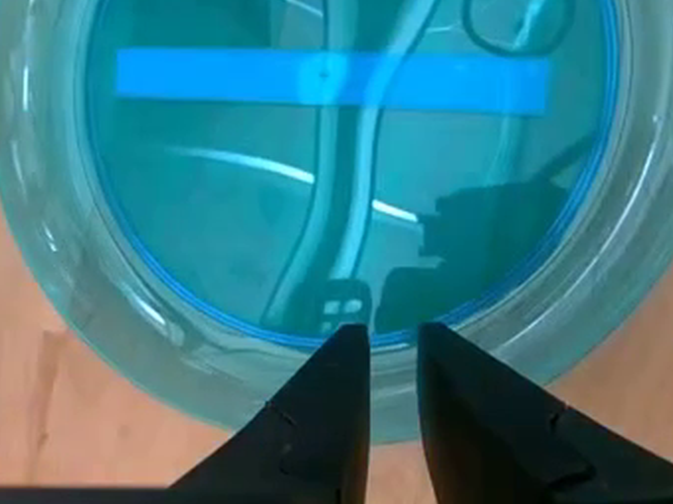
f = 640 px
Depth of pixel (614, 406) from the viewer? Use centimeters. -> Somewhere near 14 cm.
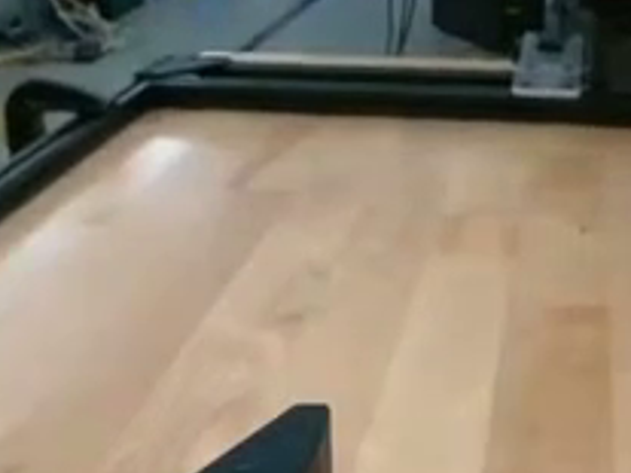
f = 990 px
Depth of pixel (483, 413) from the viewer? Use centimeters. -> Somewhere near 39 cm.
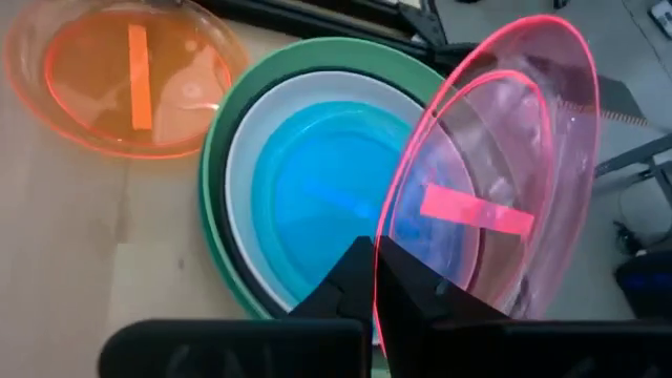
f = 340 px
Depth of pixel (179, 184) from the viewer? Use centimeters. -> Somewhere near 22 cm.
